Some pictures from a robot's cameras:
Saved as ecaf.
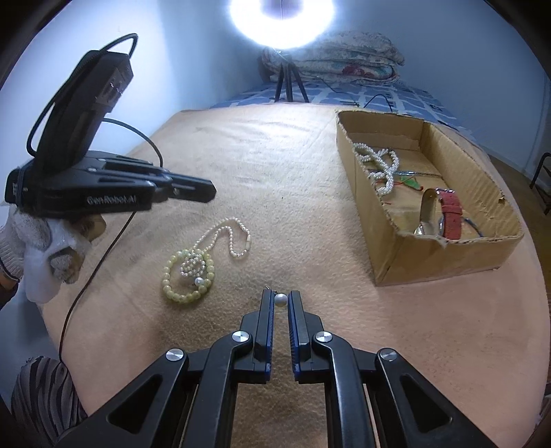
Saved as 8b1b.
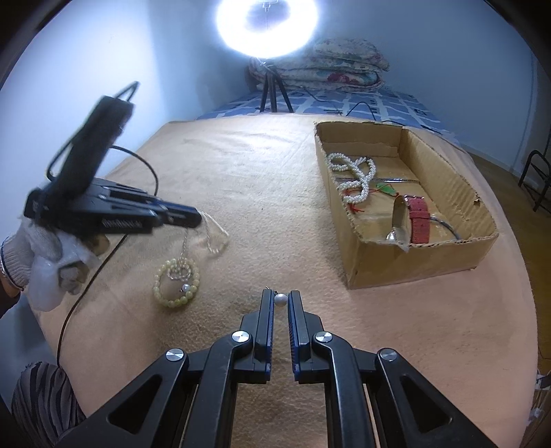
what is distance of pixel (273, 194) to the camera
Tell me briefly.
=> It's roughly 28.4 centimetres from the lens.
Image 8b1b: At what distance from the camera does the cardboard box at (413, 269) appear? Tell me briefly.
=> I'd estimate 15.2 centimetres.
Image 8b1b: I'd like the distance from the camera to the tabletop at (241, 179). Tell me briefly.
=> Somewhere near 32.2 centimetres.
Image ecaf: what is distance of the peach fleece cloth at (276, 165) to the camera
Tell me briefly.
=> That's 29.9 centimetres.
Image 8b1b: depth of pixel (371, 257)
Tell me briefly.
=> It's about 14.2 centimetres away.
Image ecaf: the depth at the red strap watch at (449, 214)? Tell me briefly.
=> Around 12.3 centimetres.
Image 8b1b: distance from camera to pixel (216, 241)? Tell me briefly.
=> Close to 23.9 centimetres.
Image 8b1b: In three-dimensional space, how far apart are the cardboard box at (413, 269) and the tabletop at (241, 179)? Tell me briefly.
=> approx 26.9 centimetres
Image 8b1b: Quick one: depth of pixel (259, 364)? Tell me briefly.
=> The camera is 6.9 centimetres from pixel (259, 364).
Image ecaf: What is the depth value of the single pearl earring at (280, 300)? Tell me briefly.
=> Maybe 12.2 centimetres.
